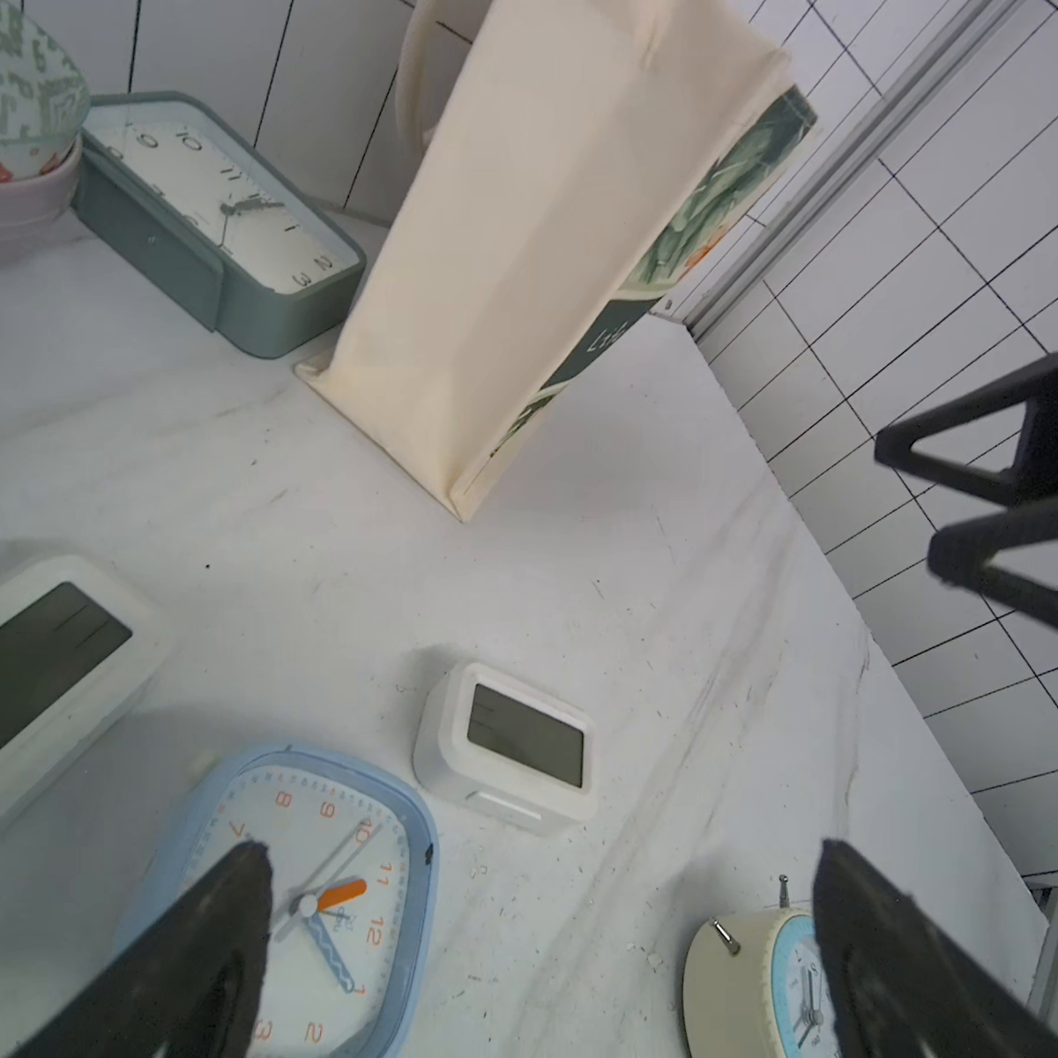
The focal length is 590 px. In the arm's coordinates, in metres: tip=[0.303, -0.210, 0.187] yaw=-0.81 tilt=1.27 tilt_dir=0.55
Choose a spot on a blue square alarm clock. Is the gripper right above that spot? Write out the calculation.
Blue square alarm clock: at (310, 906)
Spot straight below the gripper: (243, 991)
Gap right in the image ≈ 0.006 m
Gap up in the image ≈ 0.018 m
Image right, in the arm's axes = (cos(yaw), sin(yaw)) = (cos(-0.81), sin(-0.81)) = (0.689, -0.724)
Image up, in the arm's axes = (-sin(yaw), cos(yaw)) = (0.724, 0.689)
Move = gap right × image right + gap up × image up = 0.006 × (0.689, -0.724) + 0.018 × (0.724, 0.689) = (0.017, 0.008) m
Target = tip + move = (0.303, -0.210) + (0.017, 0.008) = (0.320, -0.202) m
Distance to move = √(0.017² + 0.008²) = 0.019 m
Lined up (within 0.02 m)? 0.019 < 0.02, so yes
